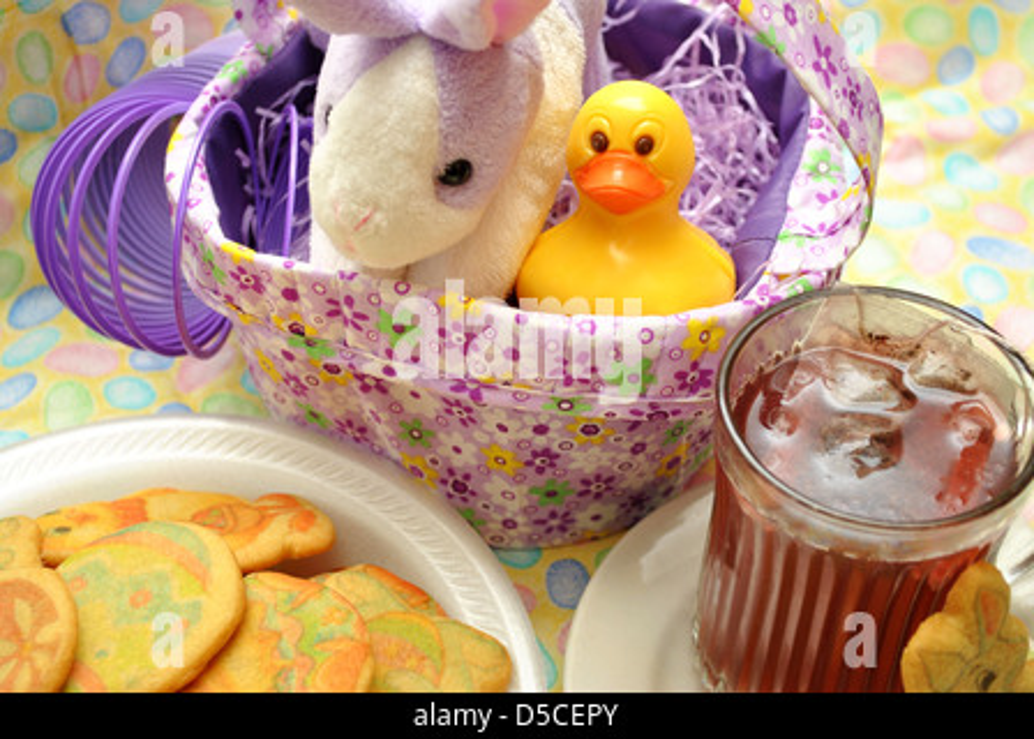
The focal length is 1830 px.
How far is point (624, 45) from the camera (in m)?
0.57
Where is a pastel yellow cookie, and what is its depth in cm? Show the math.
Pixel: (204, 509)
Edge pixels: (38, 520), (333, 527)
Size in the image = √((333 - 38)² + (527 - 520)²) = 295 px
Real size ≈ 7.7 cm
Distance from the camera = focal length × real size / size in the image = 1830 × 7.7 / 295 = 47.8 cm
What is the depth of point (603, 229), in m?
0.47
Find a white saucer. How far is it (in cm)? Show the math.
Pixel: (642, 606)
Edge pixels: (605, 691), (698, 488)
Size in the image = √((698 - 605)² + (691 - 488)²) = 223 px
Real size ≈ 5.8 cm
Distance from the camera = focal length × real size / size in the image = 1830 × 5.8 / 223 = 47.6 cm
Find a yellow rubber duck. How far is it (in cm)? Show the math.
Pixel: (628, 218)
Edge pixels: (619, 312), (640, 81)
Size in the image = √((640 - 619)² + (312 - 81)²) = 232 px
Real size ≈ 5.9 cm
Distance from the camera = focal length × real size / size in the image = 1830 × 5.9 / 232 = 46.5 cm
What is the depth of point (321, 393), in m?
0.49
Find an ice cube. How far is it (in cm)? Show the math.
Pixel: (864, 382)
Edge pixels: (825, 366), (915, 400)
Size in the image = √((915 - 825)² + (400 - 366)²) = 96 px
Real size ≈ 2.3 cm
Distance from the camera = focal length × real size / size in the image = 1830 × 2.3 / 96 = 43.8 cm
